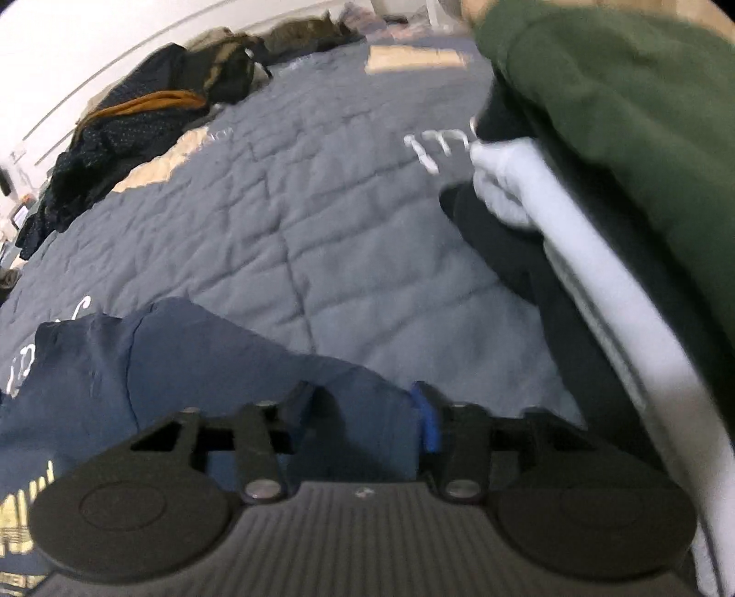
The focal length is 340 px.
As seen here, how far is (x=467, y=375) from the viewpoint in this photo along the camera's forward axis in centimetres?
15.2

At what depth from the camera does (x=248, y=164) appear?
0.345 metres

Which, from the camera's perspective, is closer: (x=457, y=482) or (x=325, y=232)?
(x=457, y=482)

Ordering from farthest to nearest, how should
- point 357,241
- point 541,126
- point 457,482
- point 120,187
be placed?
point 120,187
point 357,241
point 541,126
point 457,482

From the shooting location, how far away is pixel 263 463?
0.061m

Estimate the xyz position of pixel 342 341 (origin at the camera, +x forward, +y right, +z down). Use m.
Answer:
(0.179, -0.011, 0.018)

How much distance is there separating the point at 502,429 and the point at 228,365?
0.390 ft

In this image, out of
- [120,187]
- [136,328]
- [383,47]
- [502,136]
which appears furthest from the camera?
[383,47]

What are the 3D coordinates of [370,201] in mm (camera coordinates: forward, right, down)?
(244, 6, -78)

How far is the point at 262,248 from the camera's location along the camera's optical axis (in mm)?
242

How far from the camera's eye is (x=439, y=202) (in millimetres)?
205

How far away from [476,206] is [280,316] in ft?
0.421

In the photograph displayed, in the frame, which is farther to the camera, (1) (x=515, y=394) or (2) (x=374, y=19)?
(2) (x=374, y=19)

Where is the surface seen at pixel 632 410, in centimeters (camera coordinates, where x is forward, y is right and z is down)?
(8.7, 9.4, 3.6)

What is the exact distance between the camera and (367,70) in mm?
514

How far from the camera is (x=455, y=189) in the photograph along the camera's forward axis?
19.5 cm

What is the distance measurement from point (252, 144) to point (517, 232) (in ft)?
1.210

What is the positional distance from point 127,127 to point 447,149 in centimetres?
62.3

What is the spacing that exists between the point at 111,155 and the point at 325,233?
58.0cm

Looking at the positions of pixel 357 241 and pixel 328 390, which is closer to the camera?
pixel 328 390

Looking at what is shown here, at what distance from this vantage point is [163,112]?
0.510m

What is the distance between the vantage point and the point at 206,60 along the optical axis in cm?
57.3

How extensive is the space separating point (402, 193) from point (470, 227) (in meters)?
0.078
